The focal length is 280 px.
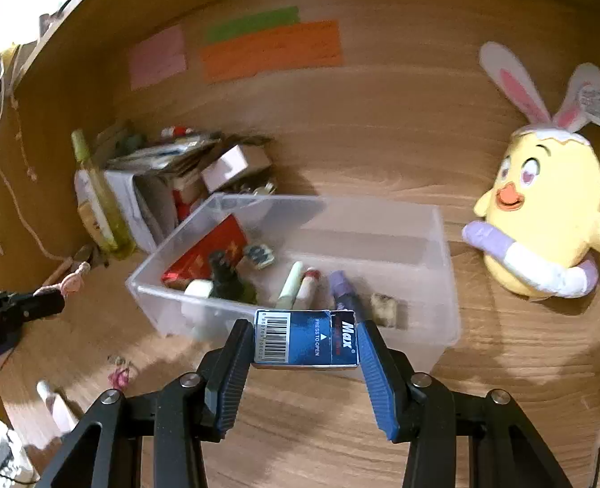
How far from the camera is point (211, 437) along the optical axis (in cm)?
6.1

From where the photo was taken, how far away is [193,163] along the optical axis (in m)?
0.348

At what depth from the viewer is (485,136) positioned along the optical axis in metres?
0.269

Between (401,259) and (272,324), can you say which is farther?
(401,259)

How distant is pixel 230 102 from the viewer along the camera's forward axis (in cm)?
36.6

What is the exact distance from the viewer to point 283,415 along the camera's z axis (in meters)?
0.179

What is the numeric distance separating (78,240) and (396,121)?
1.899ft

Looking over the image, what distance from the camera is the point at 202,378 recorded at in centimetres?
7.4

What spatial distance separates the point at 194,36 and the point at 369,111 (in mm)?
290

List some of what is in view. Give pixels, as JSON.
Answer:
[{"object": "clear bin", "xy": [444, 303]}]

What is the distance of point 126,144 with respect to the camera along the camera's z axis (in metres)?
0.429

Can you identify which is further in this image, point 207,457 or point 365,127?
point 365,127

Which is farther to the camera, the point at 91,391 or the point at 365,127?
the point at 365,127

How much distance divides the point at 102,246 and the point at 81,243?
0.292 ft

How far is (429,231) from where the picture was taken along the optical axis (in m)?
0.267

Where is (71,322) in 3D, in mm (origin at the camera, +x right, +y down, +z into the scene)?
(-320, 103, 276)

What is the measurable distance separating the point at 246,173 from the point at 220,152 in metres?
0.045

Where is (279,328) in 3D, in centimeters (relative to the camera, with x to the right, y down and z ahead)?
(-0.9, 3.8, 11.9)
